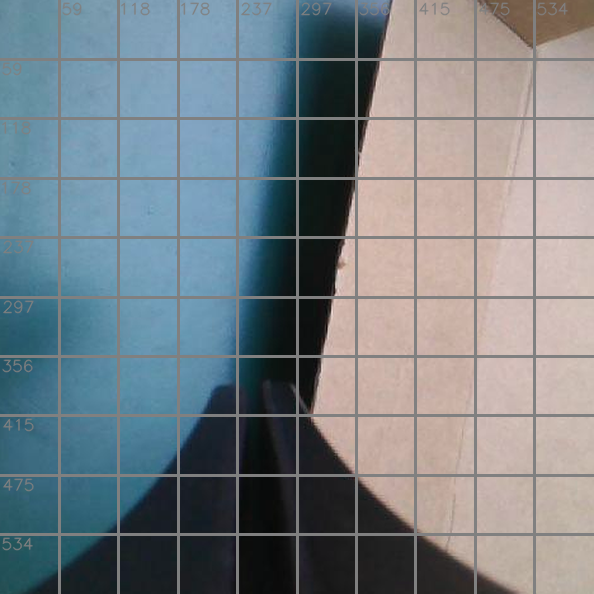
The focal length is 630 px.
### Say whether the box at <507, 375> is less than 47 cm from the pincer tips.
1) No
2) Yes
2

